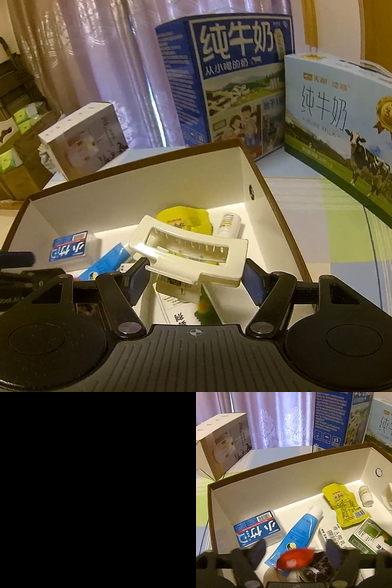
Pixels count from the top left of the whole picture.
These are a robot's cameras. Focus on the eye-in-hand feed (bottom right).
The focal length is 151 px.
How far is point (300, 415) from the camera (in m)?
1.080
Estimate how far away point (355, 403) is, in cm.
24.7
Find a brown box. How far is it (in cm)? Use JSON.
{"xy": [292, 459], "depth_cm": 22.1}
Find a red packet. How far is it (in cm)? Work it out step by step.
Pixel: (295, 559)
Endpoints: (276, 560), (313, 557)
Apparent size = sqrt((313 - 276)**2 + (560 - 557)**2) = 37 px
Physical size ~ 5.5 cm
Depth = focal length * physical size / apparent size = 151 * 5.5 / 37 = 22.4 cm
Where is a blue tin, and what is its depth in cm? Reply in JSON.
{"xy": [258, 528], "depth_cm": 23.9}
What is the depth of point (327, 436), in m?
0.325
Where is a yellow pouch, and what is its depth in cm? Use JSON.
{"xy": [344, 504], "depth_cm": 29.1}
